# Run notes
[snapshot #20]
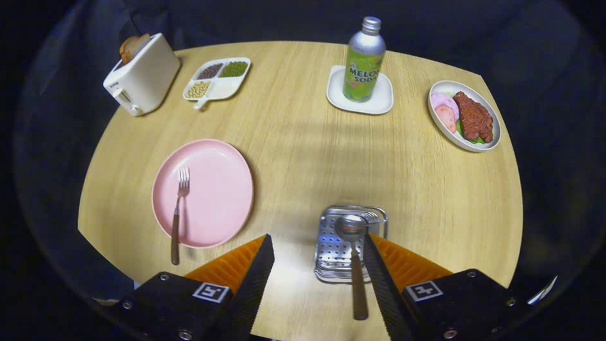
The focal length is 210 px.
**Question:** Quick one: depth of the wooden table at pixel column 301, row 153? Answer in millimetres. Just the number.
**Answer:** 350

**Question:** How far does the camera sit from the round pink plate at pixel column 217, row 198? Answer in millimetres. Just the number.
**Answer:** 324

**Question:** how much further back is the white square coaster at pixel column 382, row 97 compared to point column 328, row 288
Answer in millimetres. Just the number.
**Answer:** 112

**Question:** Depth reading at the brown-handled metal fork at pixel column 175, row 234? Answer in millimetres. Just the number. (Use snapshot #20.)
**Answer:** 267

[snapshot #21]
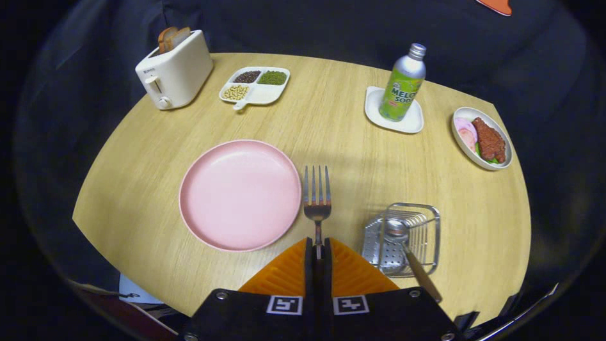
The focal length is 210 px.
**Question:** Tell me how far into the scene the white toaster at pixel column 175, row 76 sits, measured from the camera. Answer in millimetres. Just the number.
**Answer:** 352

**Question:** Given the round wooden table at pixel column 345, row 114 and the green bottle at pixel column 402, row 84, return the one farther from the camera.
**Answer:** round wooden table

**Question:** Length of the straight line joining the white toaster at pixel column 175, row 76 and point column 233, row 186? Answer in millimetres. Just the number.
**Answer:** 311

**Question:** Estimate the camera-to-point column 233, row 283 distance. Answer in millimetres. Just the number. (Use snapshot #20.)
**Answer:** 87

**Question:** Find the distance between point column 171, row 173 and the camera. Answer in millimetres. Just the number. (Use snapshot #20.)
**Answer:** 337

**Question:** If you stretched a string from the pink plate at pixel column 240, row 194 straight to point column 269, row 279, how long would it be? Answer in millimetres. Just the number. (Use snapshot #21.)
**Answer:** 246

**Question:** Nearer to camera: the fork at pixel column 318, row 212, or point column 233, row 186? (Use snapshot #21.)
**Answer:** fork at pixel column 318, row 212

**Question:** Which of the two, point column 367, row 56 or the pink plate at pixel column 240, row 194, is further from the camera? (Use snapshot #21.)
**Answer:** point column 367, row 56

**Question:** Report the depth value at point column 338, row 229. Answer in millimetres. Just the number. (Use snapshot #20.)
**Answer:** 280

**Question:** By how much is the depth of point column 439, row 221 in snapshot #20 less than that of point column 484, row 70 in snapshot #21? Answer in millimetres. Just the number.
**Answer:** 133

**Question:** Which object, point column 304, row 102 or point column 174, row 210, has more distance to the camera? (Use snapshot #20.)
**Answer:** point column 304, row 102

